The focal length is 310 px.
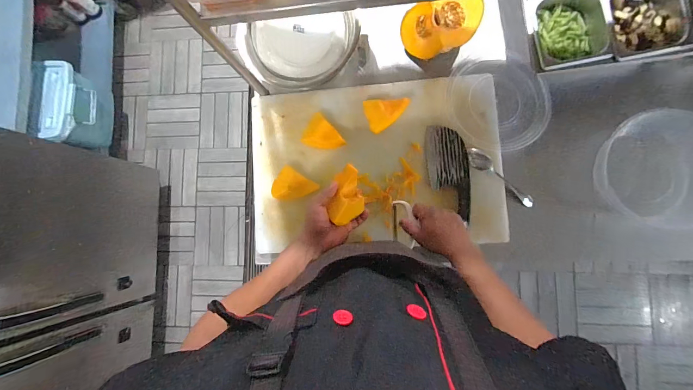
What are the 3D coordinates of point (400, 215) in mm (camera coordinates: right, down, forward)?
(116, 45, 673)

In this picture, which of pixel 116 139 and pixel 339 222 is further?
pixel 116 139

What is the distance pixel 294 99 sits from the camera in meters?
0.795

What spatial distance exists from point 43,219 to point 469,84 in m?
1.321

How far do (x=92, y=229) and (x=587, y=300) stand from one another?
6.914ft

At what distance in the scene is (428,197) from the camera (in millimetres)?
741

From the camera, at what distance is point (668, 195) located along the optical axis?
0.716m

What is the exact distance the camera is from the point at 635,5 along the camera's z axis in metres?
0.706

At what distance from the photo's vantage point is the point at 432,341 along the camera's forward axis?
0.275m

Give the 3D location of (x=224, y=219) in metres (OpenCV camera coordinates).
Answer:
(-0.627, 0.125, 1.619)

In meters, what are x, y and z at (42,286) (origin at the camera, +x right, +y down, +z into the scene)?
(-0.958, 0.289, 0.990)

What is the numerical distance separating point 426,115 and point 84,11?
1.855 m

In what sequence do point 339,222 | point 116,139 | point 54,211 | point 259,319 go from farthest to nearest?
point 116,139
point 54,211
point 339,222
point 259,319

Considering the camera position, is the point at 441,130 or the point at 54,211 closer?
the point at 441,130

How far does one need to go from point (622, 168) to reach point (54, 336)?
1724 mm

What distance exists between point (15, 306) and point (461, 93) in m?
1.363

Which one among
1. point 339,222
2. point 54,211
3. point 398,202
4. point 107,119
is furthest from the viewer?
point 107,119

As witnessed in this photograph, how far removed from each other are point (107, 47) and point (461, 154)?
1951 millimetres

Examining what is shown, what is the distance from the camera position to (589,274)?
4.711 ft

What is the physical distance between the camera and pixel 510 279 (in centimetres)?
151.3

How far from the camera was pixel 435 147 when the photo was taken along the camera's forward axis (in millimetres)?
746

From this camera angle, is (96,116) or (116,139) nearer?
(96,116)

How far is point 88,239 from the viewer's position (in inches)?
45.71
